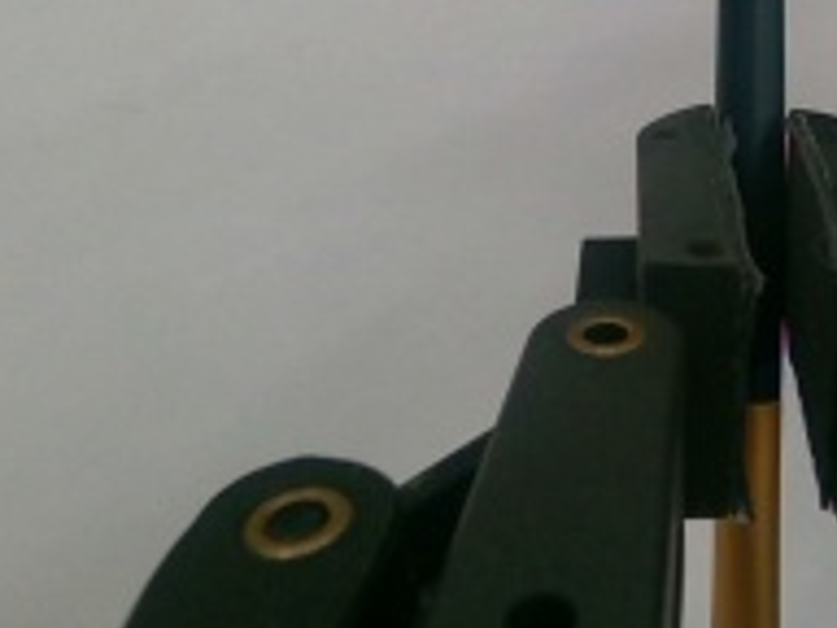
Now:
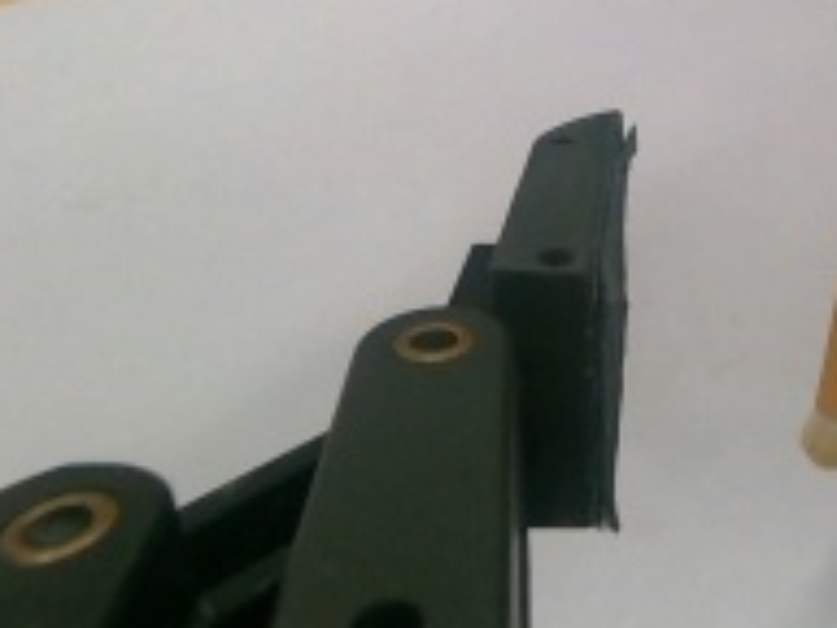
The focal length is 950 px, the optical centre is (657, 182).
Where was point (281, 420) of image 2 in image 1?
[332, 324]
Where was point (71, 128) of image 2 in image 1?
[109, 29]
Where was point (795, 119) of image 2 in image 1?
out of view
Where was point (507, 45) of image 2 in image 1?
out of view
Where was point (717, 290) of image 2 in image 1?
hidden
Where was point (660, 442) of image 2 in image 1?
hidden
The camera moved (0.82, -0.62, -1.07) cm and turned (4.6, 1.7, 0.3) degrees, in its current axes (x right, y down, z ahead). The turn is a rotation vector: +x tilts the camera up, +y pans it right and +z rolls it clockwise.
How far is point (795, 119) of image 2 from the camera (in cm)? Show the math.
Same point in image 1: out of view, so can't triangulate
Depth ≈ 40.9 cm
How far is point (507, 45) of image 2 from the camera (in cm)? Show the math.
Same point in image 1: out of view, so can't triangulate
Depth ≈ 40.9 cm
